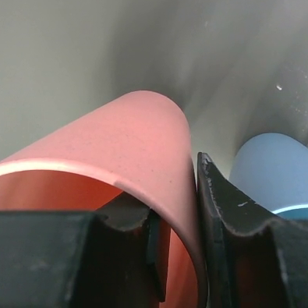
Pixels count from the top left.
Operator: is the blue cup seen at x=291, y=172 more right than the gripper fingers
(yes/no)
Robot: Yes
